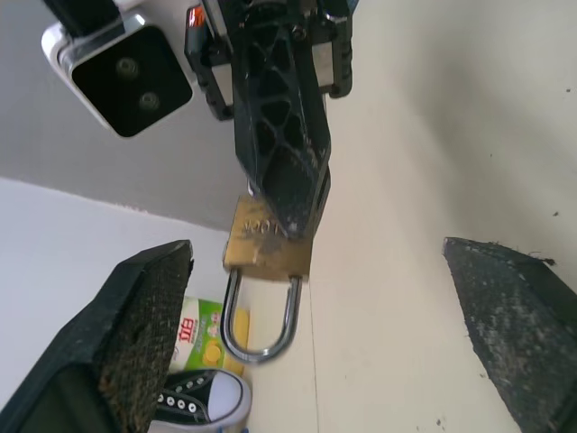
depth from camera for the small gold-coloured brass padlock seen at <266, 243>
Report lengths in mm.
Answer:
95 mm
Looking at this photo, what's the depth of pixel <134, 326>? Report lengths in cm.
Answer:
6.5 cm
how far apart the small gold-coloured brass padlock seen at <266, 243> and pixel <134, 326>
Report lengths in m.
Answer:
0.039 m
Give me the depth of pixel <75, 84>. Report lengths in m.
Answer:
0.133 m
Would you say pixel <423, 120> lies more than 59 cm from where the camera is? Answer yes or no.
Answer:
no
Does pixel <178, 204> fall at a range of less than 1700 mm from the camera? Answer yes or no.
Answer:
yes
